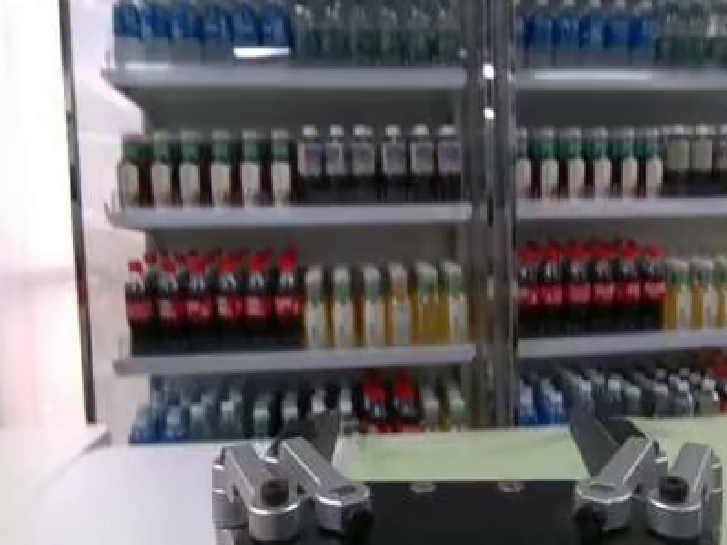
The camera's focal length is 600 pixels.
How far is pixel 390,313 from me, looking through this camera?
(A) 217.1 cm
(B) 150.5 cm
B
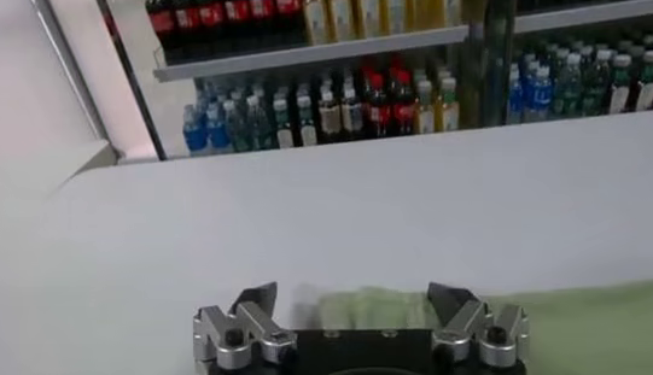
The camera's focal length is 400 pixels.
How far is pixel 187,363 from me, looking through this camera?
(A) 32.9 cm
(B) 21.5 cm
B
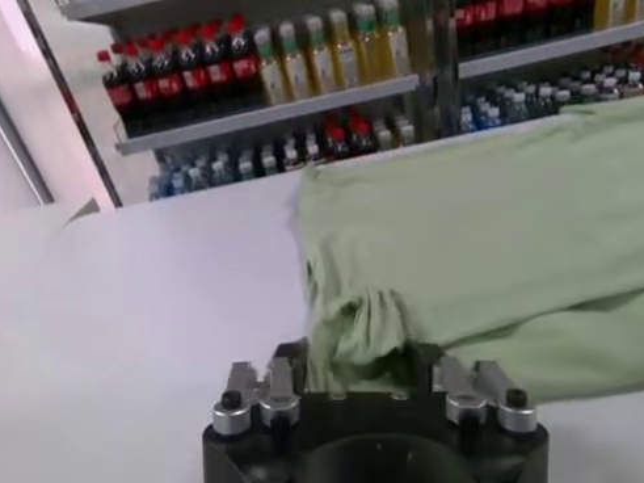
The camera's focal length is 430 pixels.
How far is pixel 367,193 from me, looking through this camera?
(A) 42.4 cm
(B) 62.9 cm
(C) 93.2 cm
A
